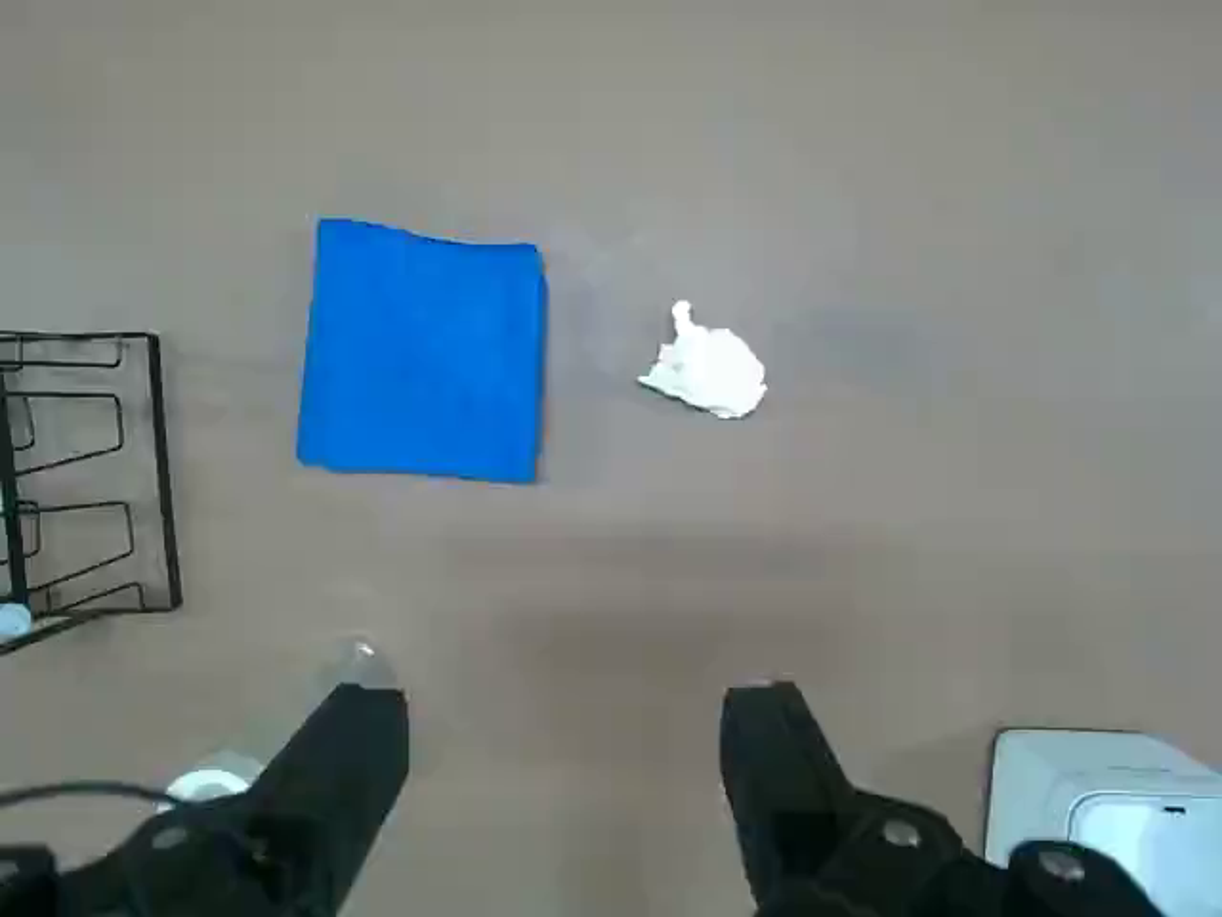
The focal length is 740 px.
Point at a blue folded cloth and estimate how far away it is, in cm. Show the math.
Pixel: (424, 346)
Edges: (306, 342), (545, 362)
Span in pixels = sqrt((545 - 306)^2 + (362 - 342)^2) = 240 px
Actual span ≈ 18.2 cm
Distance = focal length * actual span / span in pixels = 740 * 18.2 / 240 = 56.1 cm
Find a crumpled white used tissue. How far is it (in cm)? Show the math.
Pixel: (707, 371)
Edges: (667, 344), (765, 392)
Span in pixels = sqrt((765 - 667)^2 + (392 - 344)^2) = 109 px
Actual span ≈ 8.5 cm
Distance = focal length * actual span / span in pixels = 740 * 8.5 / 109 = 57.7 cm
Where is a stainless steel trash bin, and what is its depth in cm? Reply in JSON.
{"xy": [1104, 793], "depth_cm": 50.4}
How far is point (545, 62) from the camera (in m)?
0.57
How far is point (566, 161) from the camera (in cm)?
57.8
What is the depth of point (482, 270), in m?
0.56
